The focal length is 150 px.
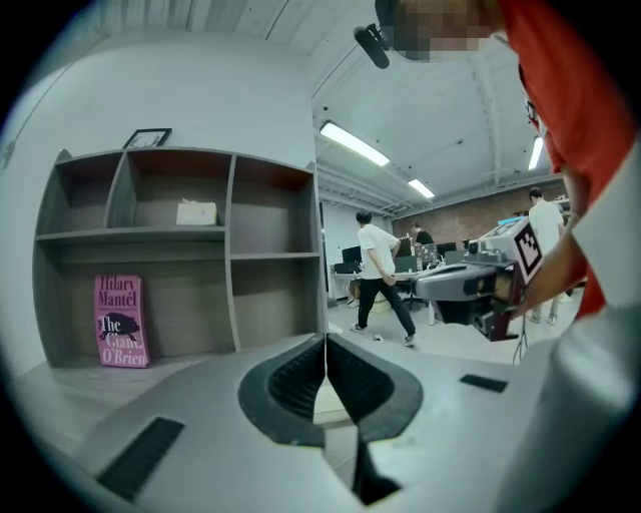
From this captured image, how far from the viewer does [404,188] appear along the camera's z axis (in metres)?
3.36

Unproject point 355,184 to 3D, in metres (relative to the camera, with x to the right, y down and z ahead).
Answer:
(0.764, -1.647, 3.144)

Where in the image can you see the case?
(330,403)

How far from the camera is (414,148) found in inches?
79.86

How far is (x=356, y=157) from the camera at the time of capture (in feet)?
7.73

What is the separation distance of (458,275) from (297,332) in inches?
20.14

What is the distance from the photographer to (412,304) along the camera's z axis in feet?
9.34

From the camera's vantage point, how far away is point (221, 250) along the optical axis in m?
0.40

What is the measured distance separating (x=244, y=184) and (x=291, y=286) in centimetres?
39.1

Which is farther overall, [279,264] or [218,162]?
[279,264]

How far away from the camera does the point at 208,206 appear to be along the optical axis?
0.28m

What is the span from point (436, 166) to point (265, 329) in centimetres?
388.3

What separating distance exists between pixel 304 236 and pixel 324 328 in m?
0.31

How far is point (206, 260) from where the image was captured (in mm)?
377

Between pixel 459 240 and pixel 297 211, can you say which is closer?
pixel 297 211

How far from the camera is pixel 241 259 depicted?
1.074ft

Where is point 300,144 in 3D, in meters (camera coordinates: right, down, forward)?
(-0.095, -0.534, 0.607)

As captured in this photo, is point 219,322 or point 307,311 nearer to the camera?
point 219,322
